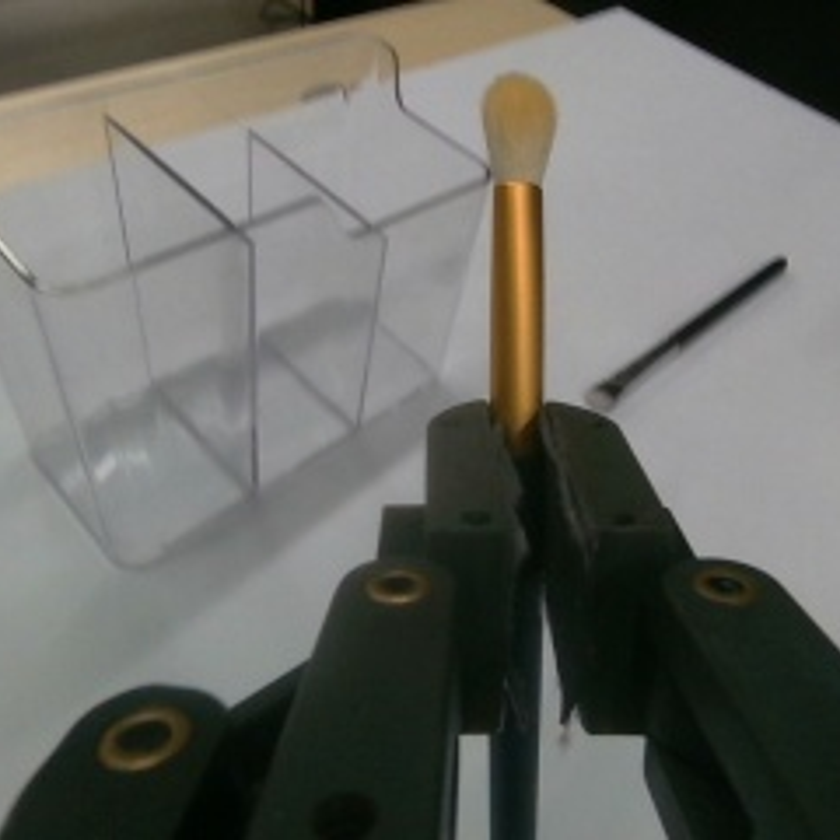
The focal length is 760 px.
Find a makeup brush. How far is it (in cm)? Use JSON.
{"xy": [519, 404], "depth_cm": 8.7}
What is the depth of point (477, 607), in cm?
7.4
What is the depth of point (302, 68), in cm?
21.4
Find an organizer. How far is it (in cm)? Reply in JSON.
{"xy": [211, 302], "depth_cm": 16.1}
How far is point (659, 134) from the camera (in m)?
0.43
